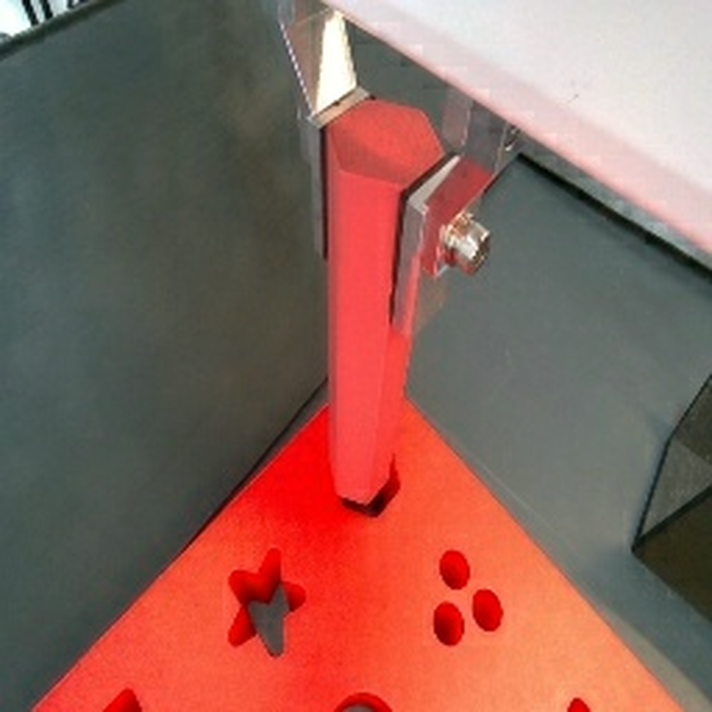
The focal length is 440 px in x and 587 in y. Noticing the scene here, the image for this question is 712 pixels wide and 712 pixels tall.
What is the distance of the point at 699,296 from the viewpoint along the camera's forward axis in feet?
1.215

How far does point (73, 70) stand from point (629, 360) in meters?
0.395

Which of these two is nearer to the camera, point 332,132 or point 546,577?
point 332,132

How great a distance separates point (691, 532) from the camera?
235 mm

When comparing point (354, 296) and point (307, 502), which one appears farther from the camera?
point (307, 502)

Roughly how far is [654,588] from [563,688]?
11.4 cm

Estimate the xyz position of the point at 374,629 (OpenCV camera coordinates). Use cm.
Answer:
(1.2, 9.5, 20.3)

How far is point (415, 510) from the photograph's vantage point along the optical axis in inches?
9.02

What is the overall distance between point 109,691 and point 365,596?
0.117 m

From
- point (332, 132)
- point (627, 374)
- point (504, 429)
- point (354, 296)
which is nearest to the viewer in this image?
point (332, 132)

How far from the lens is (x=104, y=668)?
19.3 cm

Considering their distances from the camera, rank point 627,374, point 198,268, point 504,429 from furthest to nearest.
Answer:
point 627,374 → point 504,429 → point 198,268

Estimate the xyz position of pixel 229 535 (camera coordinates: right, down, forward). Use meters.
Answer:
(-0.060, 0.067, 0.220)

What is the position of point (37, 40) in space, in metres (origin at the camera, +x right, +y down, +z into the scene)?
(-0.151, -0.116, 0.210)

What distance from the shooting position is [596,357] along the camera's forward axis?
338mm

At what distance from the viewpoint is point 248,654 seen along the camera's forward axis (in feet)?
0.647

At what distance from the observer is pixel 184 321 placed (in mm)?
253

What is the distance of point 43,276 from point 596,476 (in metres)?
0.342

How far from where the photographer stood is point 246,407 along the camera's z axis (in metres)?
0.277

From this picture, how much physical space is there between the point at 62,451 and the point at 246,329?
110mm

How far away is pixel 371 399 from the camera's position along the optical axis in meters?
0.182

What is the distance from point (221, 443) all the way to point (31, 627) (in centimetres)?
11.3

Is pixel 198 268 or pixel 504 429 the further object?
pixel 504 429
